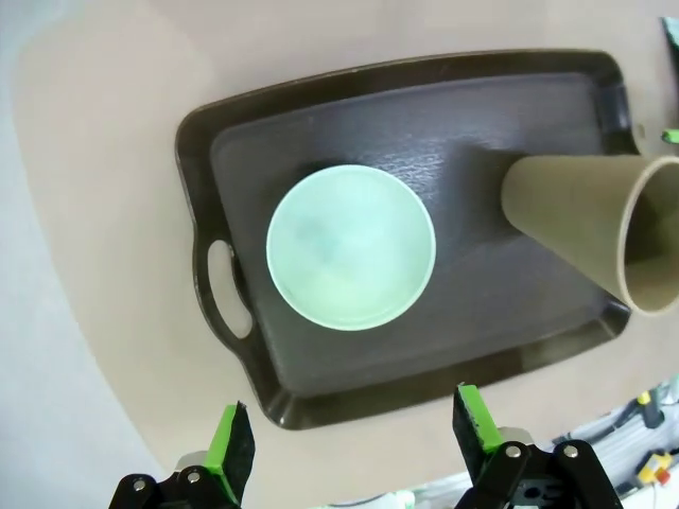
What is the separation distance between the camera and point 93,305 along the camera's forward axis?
1.010ft

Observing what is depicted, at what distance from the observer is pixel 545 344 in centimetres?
37.3

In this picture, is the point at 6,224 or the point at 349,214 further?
the point at 6,224

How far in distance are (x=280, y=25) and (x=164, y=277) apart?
0.227m

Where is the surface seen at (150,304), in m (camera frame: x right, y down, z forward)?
(-0.164, 0.038, 0.314)

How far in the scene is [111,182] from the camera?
0.913 feet

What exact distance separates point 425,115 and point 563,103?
148 millimetres

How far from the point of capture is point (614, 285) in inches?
7.05

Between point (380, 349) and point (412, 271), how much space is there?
3.67 inches

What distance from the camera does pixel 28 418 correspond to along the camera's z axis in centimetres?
126.1

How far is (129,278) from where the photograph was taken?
304 millimetres

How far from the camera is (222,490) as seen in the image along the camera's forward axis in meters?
0.096

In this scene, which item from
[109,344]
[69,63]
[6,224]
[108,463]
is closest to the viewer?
[69,63]

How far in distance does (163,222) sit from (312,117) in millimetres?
146

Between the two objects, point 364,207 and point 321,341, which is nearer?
point 364,207

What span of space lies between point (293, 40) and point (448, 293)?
10.00 inches

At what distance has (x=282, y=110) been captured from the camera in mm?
277

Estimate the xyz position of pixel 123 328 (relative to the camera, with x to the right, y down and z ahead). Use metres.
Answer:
(-0.196, 0.061, 0.318)

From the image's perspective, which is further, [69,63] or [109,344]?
[109,344]

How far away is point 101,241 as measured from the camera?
0.292 meters

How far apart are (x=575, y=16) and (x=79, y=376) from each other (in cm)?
168.9

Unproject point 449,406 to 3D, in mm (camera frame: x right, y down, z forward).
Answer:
(125, 158, 390)

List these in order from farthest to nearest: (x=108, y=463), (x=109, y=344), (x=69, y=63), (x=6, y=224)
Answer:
1. (x=108, y=463)
2. (x=6, y=224)
3. (x=109, y=344)
4. (x=69, y=63)
